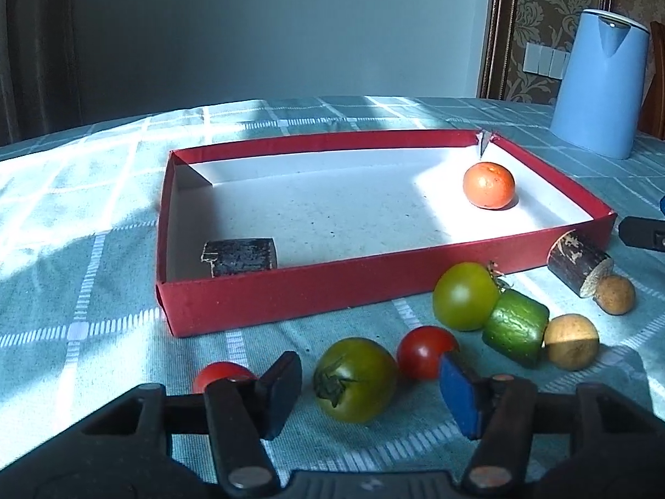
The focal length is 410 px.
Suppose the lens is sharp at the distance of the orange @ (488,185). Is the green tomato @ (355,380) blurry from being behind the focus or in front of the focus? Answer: In front of the focus
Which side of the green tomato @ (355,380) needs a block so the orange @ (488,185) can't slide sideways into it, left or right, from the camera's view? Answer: Right
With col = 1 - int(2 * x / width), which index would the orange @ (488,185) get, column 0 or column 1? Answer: Column 0
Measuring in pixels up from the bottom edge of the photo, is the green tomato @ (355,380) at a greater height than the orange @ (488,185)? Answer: No
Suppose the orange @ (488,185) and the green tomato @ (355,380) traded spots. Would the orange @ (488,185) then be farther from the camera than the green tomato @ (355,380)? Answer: No
